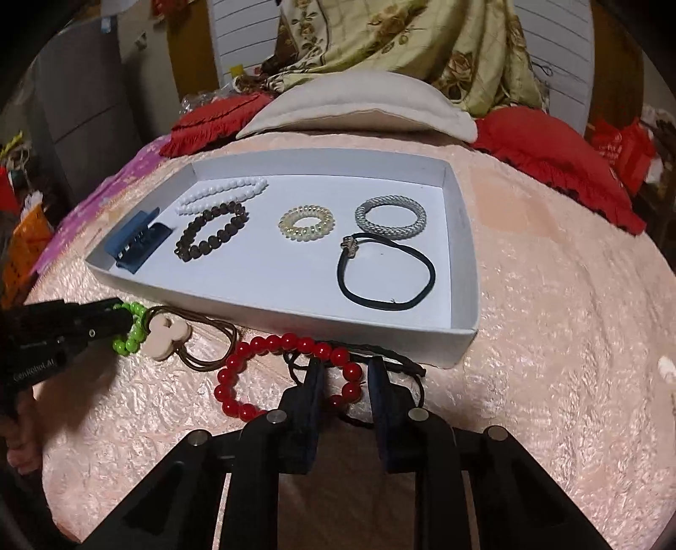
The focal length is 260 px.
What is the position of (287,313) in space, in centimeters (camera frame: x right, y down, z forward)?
(-2.3, 0.5, 11.4)

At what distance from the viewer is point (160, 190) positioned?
255 mm

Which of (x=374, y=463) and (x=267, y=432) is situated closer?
(x=267, y=432)

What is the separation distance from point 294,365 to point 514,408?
0.388 feet

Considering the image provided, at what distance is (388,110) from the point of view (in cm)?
31.5

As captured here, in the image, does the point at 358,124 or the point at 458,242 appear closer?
the point at 458,242

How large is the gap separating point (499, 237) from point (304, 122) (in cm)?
37.7

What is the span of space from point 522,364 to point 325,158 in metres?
0.26

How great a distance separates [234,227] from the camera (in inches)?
8.14

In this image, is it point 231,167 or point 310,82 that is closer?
point 231,167

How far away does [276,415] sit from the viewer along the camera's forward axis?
75 millimetres

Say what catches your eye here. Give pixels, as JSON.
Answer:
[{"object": "red bead bracelet", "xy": [269, 342]}, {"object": "dark cord", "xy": [401, 367]}]

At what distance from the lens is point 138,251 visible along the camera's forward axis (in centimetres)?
19.6

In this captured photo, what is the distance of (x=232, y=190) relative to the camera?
0.27 m

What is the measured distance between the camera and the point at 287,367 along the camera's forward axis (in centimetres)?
13.1

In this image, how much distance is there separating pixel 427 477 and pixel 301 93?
544 millimetres

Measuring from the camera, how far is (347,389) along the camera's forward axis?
11.7cm

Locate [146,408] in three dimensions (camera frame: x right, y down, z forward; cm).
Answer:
(-11.5, 6.4, 11.4)
